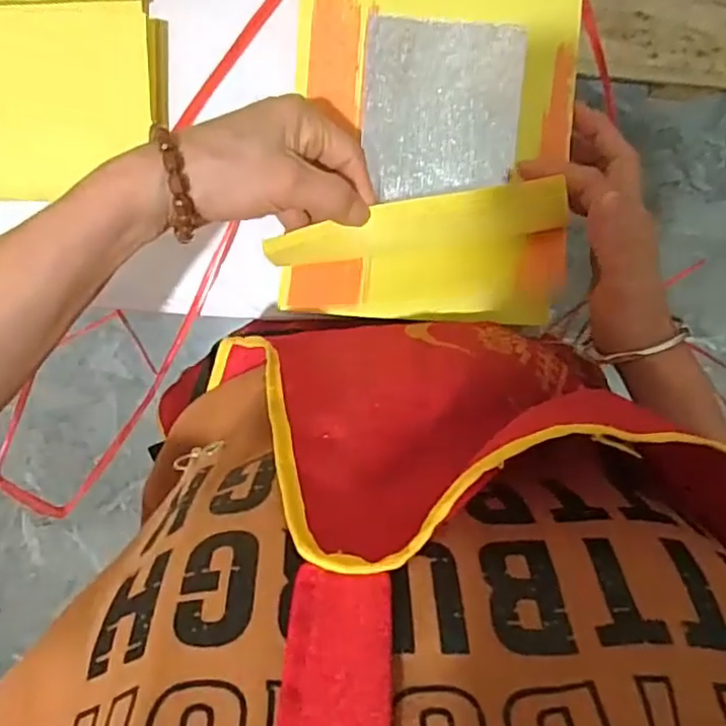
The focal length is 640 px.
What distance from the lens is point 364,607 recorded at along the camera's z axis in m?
0.165

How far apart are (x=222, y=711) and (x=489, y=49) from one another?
0.341 m

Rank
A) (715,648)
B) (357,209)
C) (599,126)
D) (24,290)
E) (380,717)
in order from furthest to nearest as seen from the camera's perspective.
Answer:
(599,126)
(357,209)
(24,290)
(715,648)
(380,717)

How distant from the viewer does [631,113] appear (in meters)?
1.228

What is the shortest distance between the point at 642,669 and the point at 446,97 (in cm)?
29.9

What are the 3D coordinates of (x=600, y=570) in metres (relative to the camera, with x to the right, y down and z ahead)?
(0.065, 0.056, 0.181)

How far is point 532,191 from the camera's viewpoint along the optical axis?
31.0 cm

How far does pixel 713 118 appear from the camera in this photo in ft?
4.173

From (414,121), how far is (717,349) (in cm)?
124.1

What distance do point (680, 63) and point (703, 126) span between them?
0.161m

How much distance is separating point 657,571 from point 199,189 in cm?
22.6

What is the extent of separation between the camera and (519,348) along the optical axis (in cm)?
33.2

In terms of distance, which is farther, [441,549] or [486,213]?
[486,213]

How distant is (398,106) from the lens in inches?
14.03

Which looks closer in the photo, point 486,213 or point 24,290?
point 24,290

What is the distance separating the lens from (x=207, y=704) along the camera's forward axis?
150 mm

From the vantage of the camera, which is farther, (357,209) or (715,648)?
(357,209)

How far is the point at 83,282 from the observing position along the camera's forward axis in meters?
0.278

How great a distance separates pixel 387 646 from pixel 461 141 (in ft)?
0.928

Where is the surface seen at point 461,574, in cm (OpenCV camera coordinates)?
(2.7, 5.7, 17.9)

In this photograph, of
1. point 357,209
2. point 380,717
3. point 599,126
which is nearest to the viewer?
point 380,717

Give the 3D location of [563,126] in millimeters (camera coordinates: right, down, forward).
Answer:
(112, -133, 356)

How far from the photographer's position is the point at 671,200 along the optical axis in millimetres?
1335
